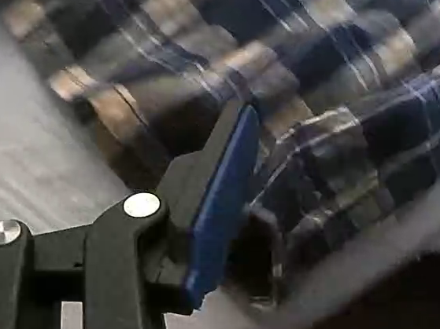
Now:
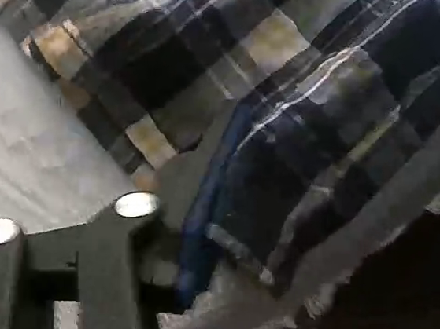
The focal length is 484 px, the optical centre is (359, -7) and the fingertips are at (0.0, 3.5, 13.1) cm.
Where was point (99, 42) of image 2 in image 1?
[157, 116]
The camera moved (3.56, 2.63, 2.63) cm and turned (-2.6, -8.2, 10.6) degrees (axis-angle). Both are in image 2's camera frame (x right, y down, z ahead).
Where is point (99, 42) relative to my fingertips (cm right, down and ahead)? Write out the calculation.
In image 1: (157, 116)
Lens distortion: too large to triangulate
Estimated depth ≈ 11.9 cm
Right of the camera ≈ -7.1 cm
Down from the camera ≈ 1.4 cm
Offset = (right, down, depth) − fingertips = (-7.1, 1.4, 11.9) − (0.0, 3.5, 13.1) = (-7.1, -2.1, -1.2) cm
Between the fingers? no
